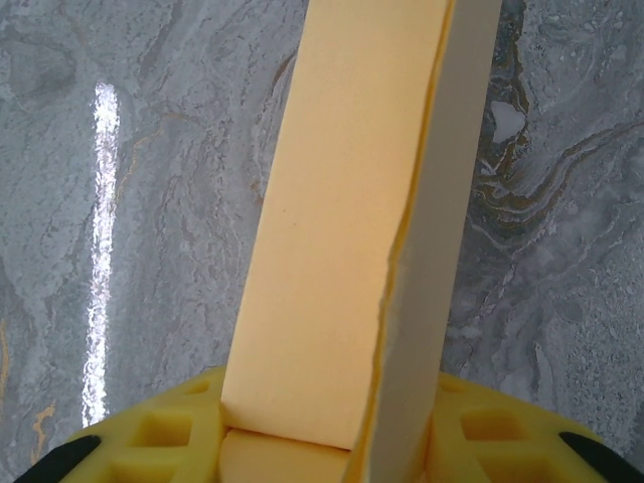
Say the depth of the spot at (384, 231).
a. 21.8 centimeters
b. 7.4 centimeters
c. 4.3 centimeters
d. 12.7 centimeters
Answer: b
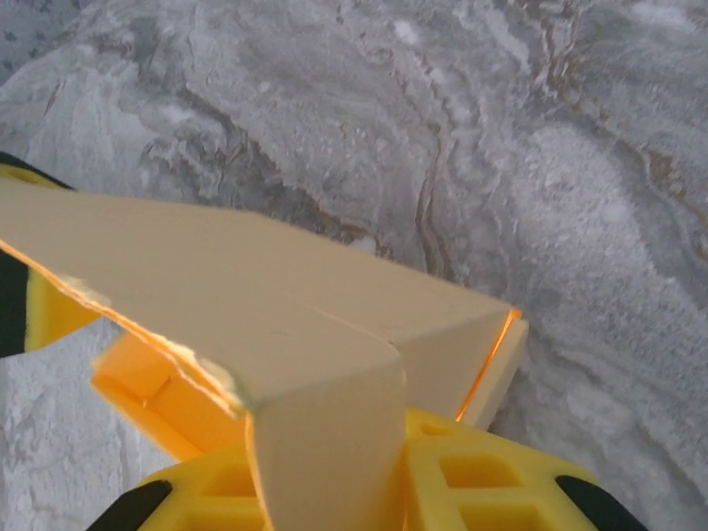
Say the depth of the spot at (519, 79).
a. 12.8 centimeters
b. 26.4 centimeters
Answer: b
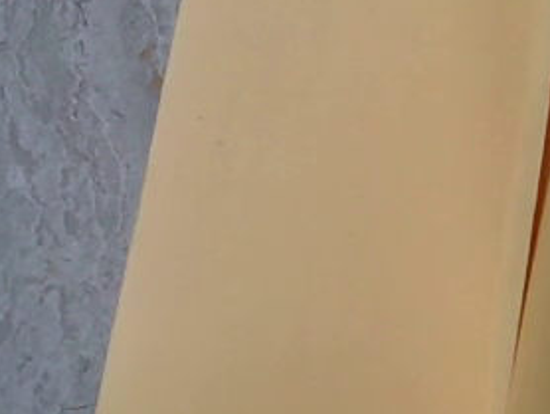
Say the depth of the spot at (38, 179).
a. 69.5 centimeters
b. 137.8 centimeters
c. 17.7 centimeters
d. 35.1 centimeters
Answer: c
